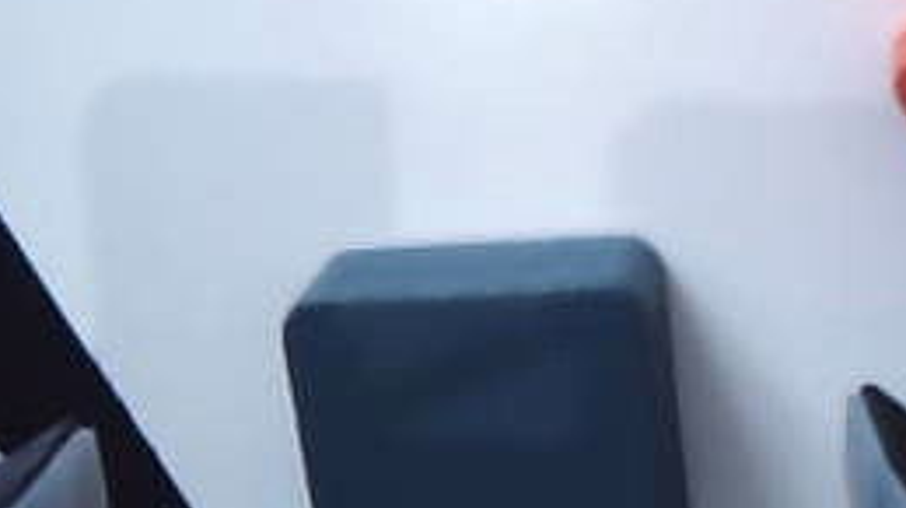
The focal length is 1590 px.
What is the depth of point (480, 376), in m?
0.134
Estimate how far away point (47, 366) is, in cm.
20.3
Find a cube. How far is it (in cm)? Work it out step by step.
Pixel: (484, 390)
Edge pixels: (305, 448), (675, 427)
Size in pixels = sqrt((675 - 305)^2 + (448 - 427)^2) = 371 px
True size: about 3.2 cm
Depth = focal length * true size / size in pixels = 1590 * 3.2 / 371 = 13.7 cm
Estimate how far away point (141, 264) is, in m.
0.152
